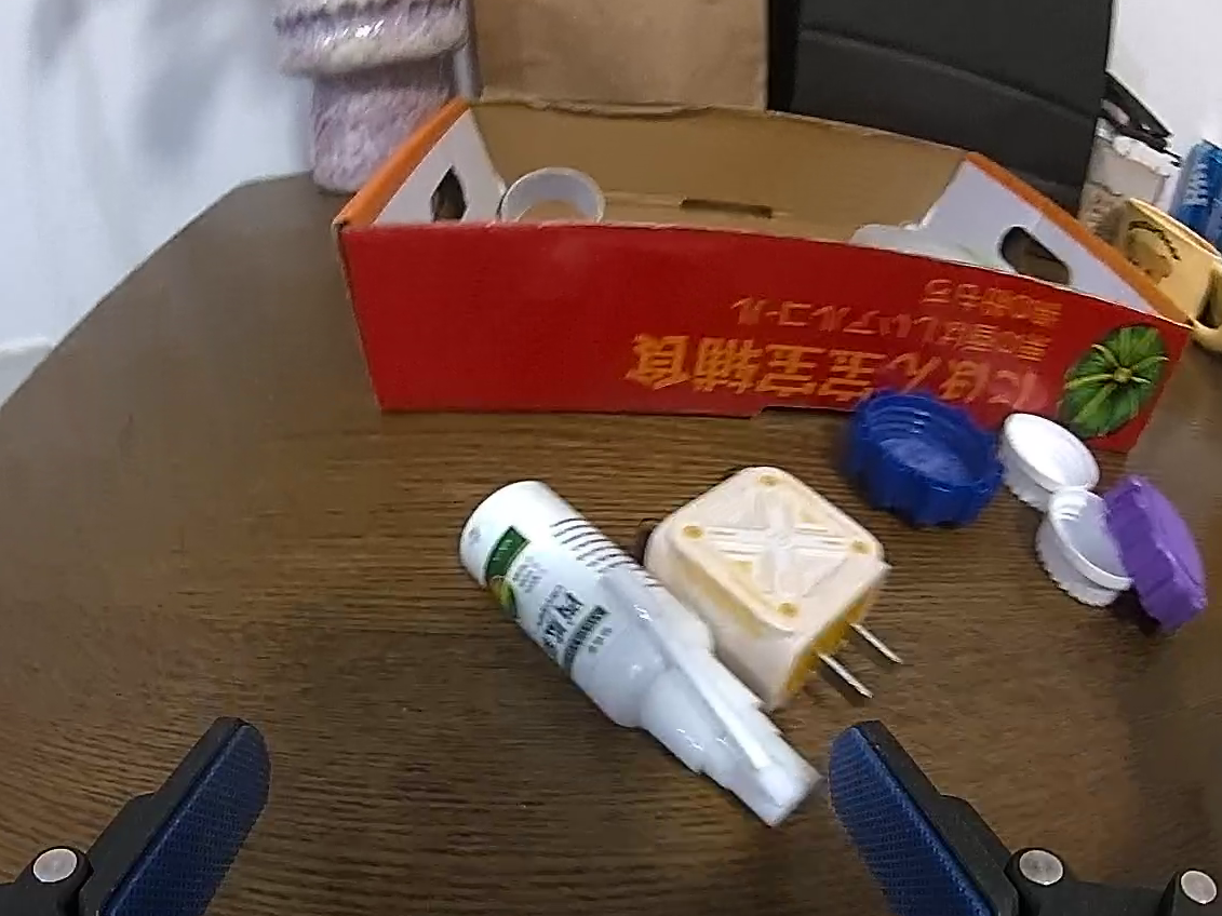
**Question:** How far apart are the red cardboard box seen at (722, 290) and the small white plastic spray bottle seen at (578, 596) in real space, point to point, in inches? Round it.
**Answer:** Roughly 4 in in a straight line.

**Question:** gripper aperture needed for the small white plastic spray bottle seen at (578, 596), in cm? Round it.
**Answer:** Something like 3 cm.

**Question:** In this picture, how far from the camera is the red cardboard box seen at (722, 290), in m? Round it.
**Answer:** That's 0.18 m.

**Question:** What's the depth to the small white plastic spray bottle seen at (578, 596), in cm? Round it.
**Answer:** Roughly 13 cm.

